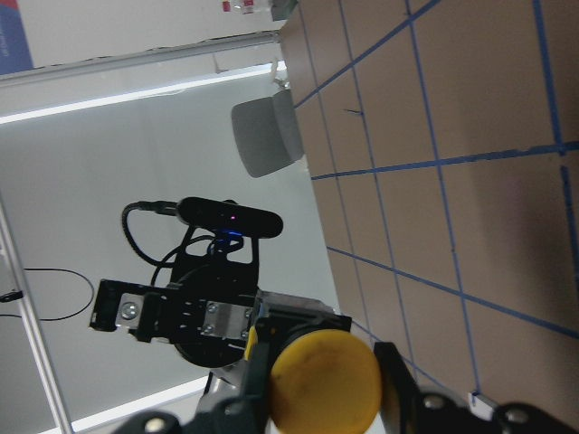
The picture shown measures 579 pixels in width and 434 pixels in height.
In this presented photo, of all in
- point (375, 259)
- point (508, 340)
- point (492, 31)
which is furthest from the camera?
point (375, 259)

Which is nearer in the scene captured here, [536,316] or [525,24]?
[525,24]

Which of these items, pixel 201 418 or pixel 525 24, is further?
pixel 525 24

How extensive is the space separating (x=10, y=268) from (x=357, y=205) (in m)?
0.992

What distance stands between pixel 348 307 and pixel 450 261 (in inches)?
26.16

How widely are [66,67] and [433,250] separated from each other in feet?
3.746

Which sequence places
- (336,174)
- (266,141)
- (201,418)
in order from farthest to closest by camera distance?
1. (266,141)
2. (336,174)
3. (201,418)

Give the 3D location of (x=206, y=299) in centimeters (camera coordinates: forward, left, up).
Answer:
(26.1, 5.2, -5.1)

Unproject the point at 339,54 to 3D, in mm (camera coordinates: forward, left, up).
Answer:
(963, -111, 372)

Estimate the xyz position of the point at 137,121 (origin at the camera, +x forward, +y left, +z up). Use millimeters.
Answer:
(2281, 831, 518)

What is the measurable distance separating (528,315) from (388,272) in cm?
42.5

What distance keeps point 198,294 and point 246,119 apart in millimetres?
2003

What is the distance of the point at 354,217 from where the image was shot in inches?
44.44

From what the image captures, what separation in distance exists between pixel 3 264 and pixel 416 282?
1.252 m

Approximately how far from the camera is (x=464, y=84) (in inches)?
23.93

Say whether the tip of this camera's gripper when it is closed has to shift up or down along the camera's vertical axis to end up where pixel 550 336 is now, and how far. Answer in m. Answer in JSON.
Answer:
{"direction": "down", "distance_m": 0.107}

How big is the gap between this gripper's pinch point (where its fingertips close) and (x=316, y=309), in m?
0.033

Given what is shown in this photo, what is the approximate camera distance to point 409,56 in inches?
28.09

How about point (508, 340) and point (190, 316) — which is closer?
point (190, 316)

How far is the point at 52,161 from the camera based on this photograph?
2213 millimetres

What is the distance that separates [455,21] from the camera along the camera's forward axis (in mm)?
591

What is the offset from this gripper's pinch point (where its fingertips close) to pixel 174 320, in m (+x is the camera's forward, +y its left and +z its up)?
(0.088, 0.081, -0.004)

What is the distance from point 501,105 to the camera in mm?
552

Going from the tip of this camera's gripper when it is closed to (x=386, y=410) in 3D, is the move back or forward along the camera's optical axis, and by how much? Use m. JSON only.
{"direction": "back", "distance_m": 0.023}

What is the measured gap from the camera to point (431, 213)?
2.549ft

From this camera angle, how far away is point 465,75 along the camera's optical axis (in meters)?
0.602

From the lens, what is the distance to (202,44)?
4.288ft
